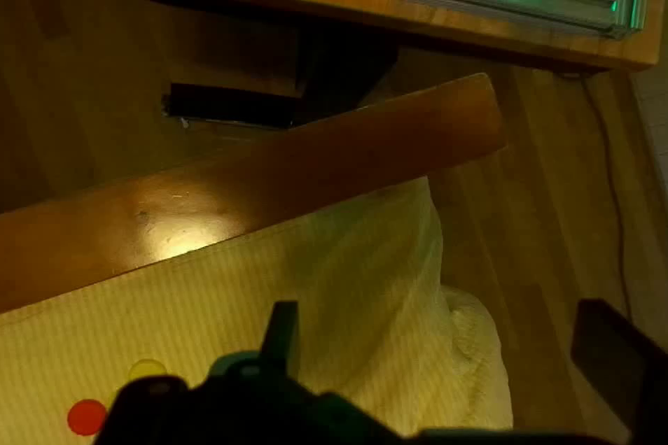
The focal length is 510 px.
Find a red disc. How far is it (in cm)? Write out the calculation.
Pixel: (86, 415)
Opposite edges: (77, 434), (94, 400)
Apparent size = √((94 - 77)² + (434 - 400)²) = 38 px
True size ≈ 3.5 cm
Distance = focal length · true size / apparent size = 510 · 3.5 / 38 = 47.0 cm
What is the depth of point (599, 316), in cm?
14.5
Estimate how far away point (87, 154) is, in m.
1.13
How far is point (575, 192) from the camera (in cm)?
143.5
